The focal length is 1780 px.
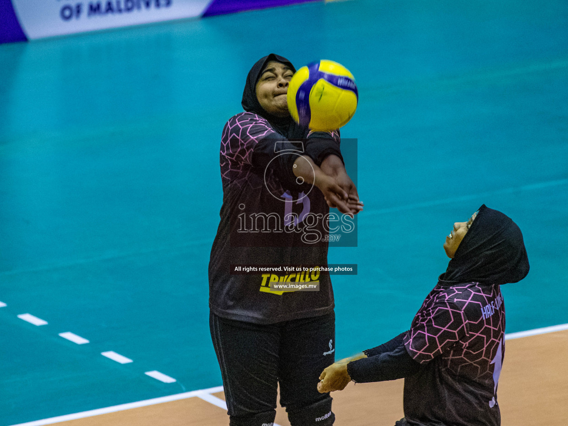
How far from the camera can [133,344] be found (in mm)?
14240

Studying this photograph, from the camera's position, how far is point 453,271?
8933 mm

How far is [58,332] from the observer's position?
1466cm

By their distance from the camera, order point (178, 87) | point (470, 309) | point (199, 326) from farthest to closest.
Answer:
point (178, 87), point (199, 326), point (470, 309)

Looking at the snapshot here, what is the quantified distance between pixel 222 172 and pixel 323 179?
1763 millimetres

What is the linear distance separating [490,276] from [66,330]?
6.59 meters

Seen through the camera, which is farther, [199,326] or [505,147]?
[505,147]

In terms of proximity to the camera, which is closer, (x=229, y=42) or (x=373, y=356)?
(x=373, y=356)

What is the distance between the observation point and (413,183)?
1996 centimetres

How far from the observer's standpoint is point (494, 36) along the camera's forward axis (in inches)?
1208

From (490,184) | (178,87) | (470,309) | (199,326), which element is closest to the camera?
(470,309)

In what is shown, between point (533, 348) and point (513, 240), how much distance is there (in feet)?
17.0

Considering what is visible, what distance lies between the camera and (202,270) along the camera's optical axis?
54.6ft

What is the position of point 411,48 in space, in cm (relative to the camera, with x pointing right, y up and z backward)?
(215, 279, -3004)

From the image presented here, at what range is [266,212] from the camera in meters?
9.02

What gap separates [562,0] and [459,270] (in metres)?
27.0

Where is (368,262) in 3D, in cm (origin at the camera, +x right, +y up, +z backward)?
(79, -47, -1664)

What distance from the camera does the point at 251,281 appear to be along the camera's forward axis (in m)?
9.27

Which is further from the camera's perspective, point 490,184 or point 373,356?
point 490,184

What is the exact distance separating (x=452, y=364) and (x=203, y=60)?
21306mm

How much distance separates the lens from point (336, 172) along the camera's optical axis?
24.8ft

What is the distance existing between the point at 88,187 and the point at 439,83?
742 cm

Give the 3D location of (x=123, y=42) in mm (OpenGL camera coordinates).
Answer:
(-2934, 3128, -32581)
